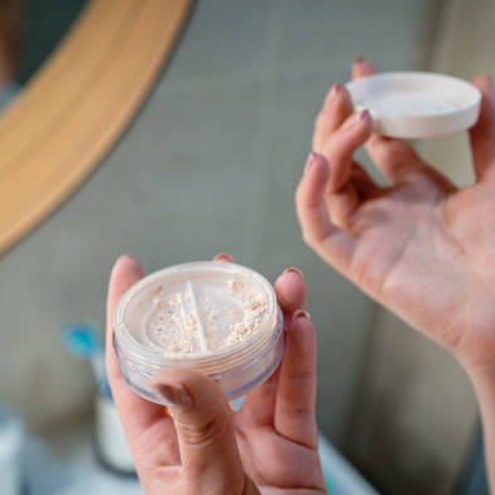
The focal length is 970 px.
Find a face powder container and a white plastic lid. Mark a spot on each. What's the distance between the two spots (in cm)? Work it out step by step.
Face powder container: at (200, 327), depth ≈ 40.2 cm
White plastic lid: at (417, 104), depth ≈ 50.3 cm
Offset across the image ≈ 15.1 cm
Depth offset = 50.3 − 40.2 = 10.1 cm
Distance = √(offset across the image² + depth offset²) = √(15.1² + 10.1²) = 18.2 cm
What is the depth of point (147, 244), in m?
0.650
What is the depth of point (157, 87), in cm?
58.7
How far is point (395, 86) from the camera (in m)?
0.521
